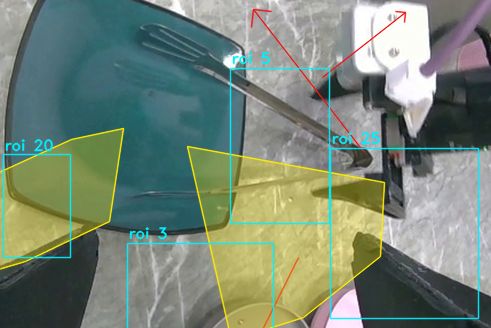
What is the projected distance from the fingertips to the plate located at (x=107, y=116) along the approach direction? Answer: 0.179 m
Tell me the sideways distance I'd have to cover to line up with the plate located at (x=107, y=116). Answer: left: 0.100 m
